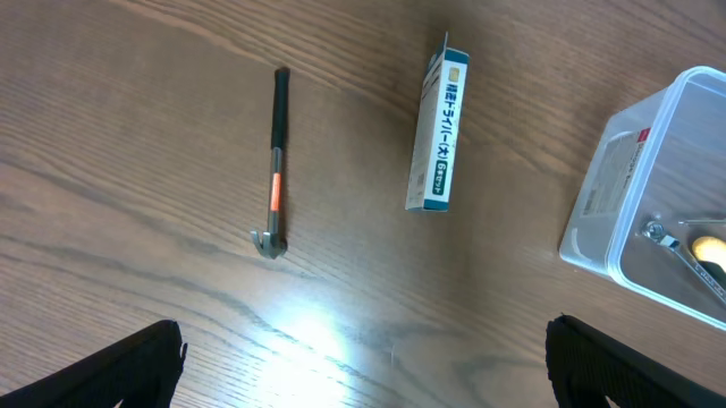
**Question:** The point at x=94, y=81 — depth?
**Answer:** I'd estimate 0.367 meters.

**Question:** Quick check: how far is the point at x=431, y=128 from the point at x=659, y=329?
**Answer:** Around 0.318 meters.

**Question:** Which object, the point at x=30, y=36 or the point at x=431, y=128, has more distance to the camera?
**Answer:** The point at x=30, y=36 is further away.

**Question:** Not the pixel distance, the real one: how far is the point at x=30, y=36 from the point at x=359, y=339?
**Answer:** That's roughly 0.448 meters.

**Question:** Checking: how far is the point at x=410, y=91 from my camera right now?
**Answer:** Somewhere near 0.377 meters.

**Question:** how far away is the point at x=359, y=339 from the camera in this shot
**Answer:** It's about 0.363 meters away.

